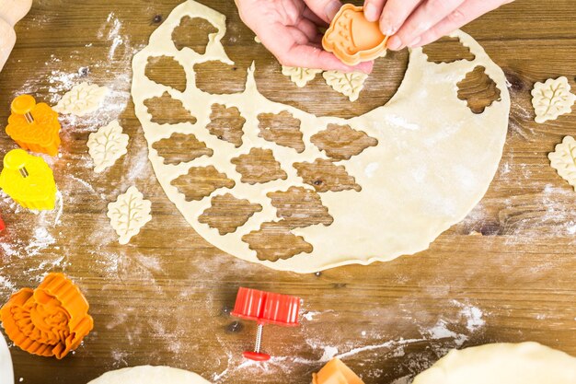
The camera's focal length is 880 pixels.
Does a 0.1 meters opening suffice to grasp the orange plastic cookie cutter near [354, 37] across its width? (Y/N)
Y
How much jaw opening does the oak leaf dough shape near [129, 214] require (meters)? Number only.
0.038
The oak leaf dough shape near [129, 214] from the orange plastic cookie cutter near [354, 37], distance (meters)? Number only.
0.245
